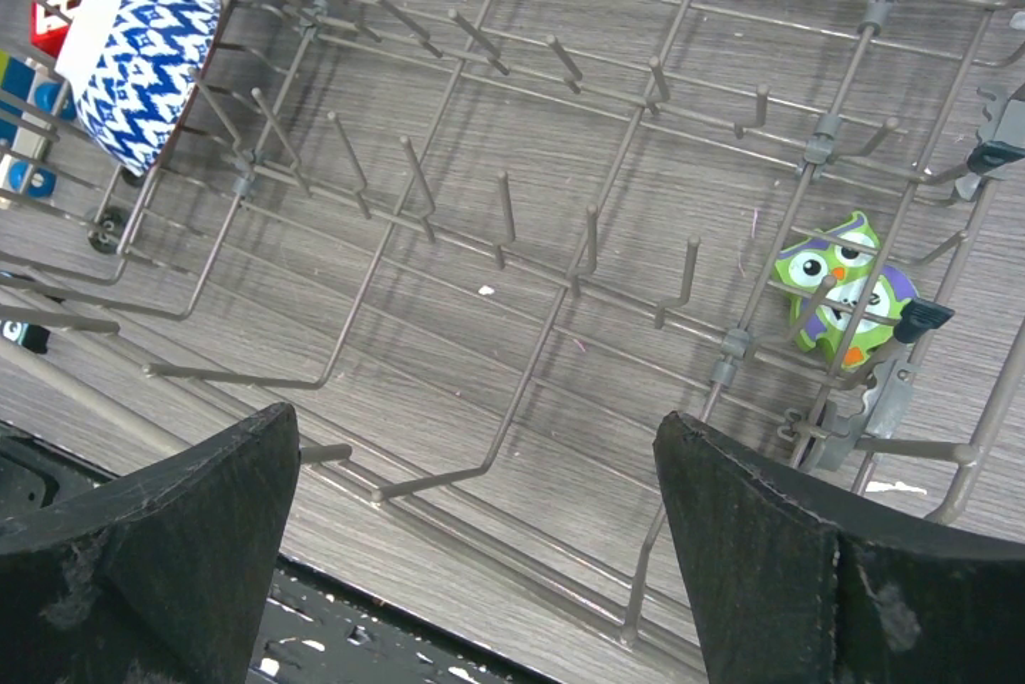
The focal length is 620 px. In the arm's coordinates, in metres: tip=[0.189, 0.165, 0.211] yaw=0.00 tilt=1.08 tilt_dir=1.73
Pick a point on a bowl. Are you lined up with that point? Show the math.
Bowl: pixel (137, 43)
Where the gripper would land, going straight down: (589, 447)
Error right in the picture ~ -0.207 m
Error up in the picture ~ 0.203 m
Picture right, in the arm's axes = (cos(yaw), sin(yaw)) = (cos(0.00), sin(0.00)) = (1.000, 0.000)
Picture up, in the arm's axes = (-sin(yaw), cos(yaw)) = (0.000, 1.000)
Move = error right * picture right + error up * picture up = -0.207 * (1.000, 0.000) + 0.203 * (0.000, 1.000) = (-0.207, 0.203) m
Target = tip + move = (0.189, 0.165) + (-0.207, 0.203) = (-0.018, 0.368) m
Length of the move = sqrt((-0.207)**2 + 0.203**2) = 0.290 m
Lined up (within 0.02 m)? 0.290 >= 0.02, so no
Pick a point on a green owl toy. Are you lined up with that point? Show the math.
Green owl toy: pixel (816, 257)
Where the gripper would land, going straight down: (589, 447)
Error right in the picture ~ 0.118 m
Error up in the picture ~ 0.090 m
Picture right, in the arm's axes = (cos(yaw), sin(yaw)) = (cos(0.00), sin(0.00)) = (1.000, 0.000)
Picture up, in the arm's axes = (-sin(yaw), cos(yaw)) = (0.000, 1.000)
Move = error right * picture right + error up * picture up = 0.118 * (1.000, 0.000) + 0.090 * (0.000, 1.000) = (0.118, 0.090) m
Target = tip + move = (0.189, 0.165) + (0.118, 0.090) = (0.307, 0.255) m
Length of the move = sqrt(0.118**2 + 0.090**2) = 0.148 m
Lined up (within 0.02 m)? 0.148 >= 0.02, so no
